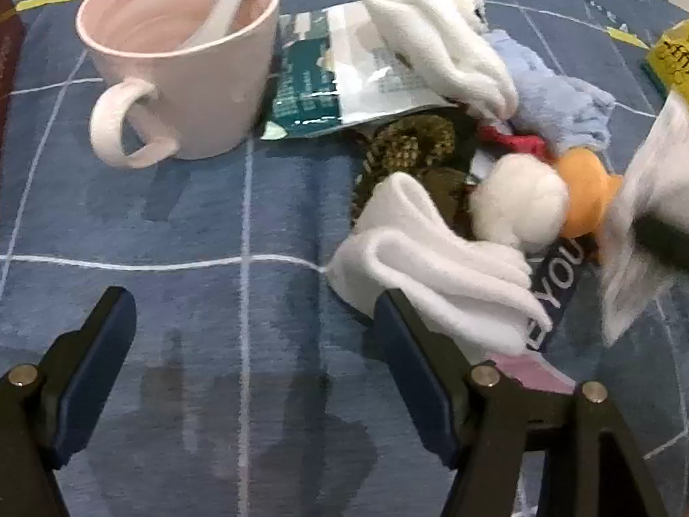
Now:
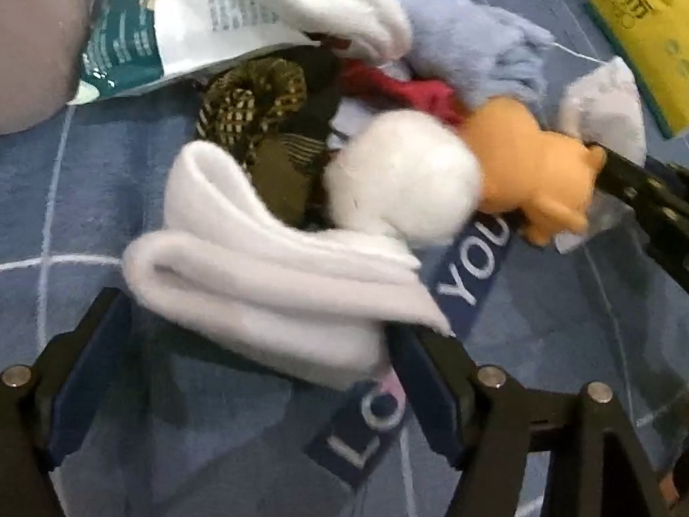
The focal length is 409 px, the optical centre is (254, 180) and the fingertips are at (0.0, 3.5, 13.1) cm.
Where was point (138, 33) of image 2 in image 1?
[322, 89]
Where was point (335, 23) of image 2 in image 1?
[472, 92]
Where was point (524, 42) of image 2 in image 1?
[593, 104]
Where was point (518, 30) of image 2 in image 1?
[589, 95]
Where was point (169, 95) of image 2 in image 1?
[335, 139]
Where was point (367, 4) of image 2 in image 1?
[493, 79]
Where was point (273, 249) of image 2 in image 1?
[450, 251]
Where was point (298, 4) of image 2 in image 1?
[452, 78]
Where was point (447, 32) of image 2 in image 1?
[540, 98]
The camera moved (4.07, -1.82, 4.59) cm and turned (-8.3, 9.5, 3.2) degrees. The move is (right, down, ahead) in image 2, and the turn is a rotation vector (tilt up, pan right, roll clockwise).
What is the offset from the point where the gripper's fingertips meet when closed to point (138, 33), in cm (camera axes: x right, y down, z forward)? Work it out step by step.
Match in image 1: (322, 89)
Lens distortion: too large to triangulate
Depth by eye ≈ 14.0 cm
Right of the camera ≈ -4.2 cm
Down from the camera ≈ -5.4 cm
From the fingertips = (right, down, depth) − fingertips = (-4.2, -5.4, 14.0) − (0.0, 3.5, 13.1) = (-4.2, -8.9, 0.9) cm
Between the fingers? no
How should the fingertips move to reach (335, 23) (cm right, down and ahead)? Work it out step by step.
Match in image 1: (472, 92)
Lens distortion: too large to triangulate
Depth by eye ≈ 11.4 cm
Right of the camera ≈ 2.4 cm
Down from the camera ≈ -4.7 cm
From the fingertips = (right, down, depth) − fingertips = (2.4, -4.7, 11.4) − (0.0, 3.5, 13.1) = (2.4, -8.2, -1.7) cm
Between the fingers? no
